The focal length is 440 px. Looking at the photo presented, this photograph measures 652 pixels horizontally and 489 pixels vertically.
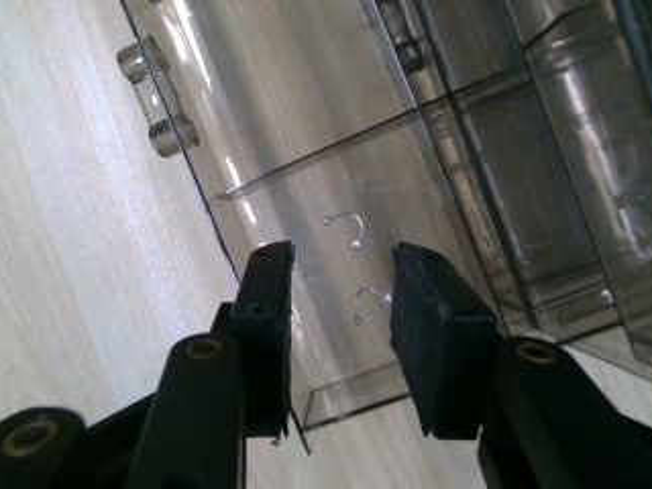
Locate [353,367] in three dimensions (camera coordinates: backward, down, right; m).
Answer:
(-0.183, 0.051, 0.011)

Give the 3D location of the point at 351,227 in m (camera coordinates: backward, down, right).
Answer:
(-0.180, -0.007, 0.010)

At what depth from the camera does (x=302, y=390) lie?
7.22 inches

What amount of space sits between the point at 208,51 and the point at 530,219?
0.145 meters

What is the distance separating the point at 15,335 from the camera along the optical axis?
176mm

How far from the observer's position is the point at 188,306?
179mm

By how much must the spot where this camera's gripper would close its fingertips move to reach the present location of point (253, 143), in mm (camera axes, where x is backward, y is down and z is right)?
(-64, -47, -31)

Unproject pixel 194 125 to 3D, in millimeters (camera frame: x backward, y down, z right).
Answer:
(-175, -48, -53)

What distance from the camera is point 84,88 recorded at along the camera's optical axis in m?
0.173

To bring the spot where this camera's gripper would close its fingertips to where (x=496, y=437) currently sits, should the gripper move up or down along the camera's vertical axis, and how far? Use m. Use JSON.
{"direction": "down", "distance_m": 0.024}

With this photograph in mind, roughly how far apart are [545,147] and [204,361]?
16.6 centimetres

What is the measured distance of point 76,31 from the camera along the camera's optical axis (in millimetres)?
171

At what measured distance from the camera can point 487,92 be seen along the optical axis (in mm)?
179

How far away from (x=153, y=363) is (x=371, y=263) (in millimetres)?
99

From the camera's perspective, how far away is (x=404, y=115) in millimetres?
178

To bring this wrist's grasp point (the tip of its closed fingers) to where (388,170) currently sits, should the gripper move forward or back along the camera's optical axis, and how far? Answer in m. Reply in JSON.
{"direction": "forward", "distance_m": 0.066}

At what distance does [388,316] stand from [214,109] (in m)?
0.109

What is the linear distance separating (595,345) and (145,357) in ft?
0.608

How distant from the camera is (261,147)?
0.580ft

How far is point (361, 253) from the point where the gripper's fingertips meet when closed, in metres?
0.069

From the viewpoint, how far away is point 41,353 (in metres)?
0.177

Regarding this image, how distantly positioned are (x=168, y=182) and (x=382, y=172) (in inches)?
3.40
